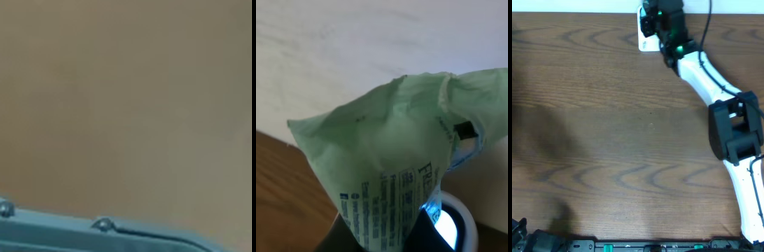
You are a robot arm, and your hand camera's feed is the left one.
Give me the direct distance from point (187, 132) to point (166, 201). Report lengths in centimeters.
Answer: 9.6 cm
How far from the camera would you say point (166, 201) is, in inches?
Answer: 25.9 in
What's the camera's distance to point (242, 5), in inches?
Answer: 22.1 in
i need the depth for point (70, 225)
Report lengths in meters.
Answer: 0.470 m
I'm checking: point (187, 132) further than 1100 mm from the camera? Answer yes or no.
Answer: no
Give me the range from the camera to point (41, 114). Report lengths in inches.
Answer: 20.6 in
